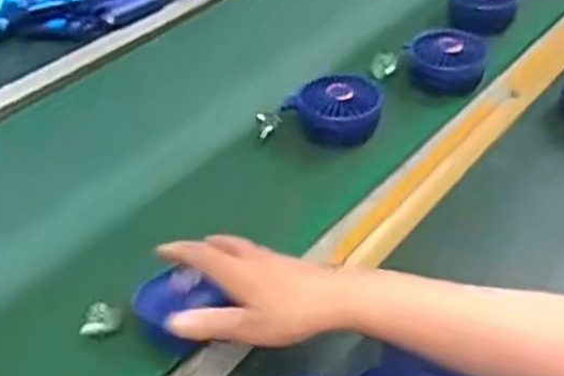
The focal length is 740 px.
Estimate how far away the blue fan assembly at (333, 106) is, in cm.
78.3
